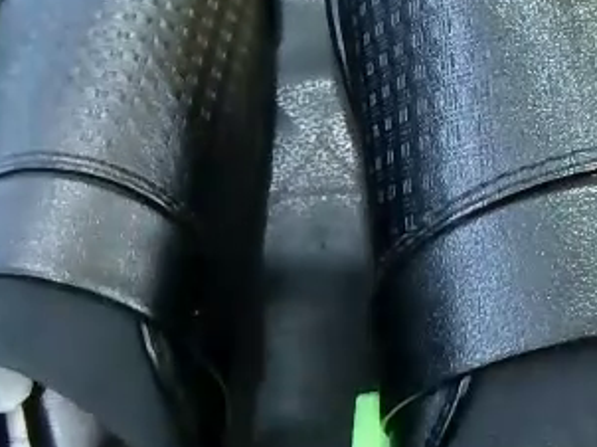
> Am I right that pixel (46, 331) is closer to the camera than pixel (327, 357), or not?
yep
> What's the camera depth reading for pixel (507, 125)? (Unit: m)
0.103 meters
> Measure how much further back pixel (277, 159) is relative to pixel (509, 4). (Unit: m)
0.105 meters
> As seen in the photo, which lies farther from the camera: pixel (293, 48) or pixel (570, 204)?
pixel (293, 48)
> Pixel (293, 48) and pixel (46, 331): distance? (Unit: m)
0.124 meters
> Compute the norm of the vector from pixel (570, 204) to pixel (507, 125). (Unit: m)
0.016 meters
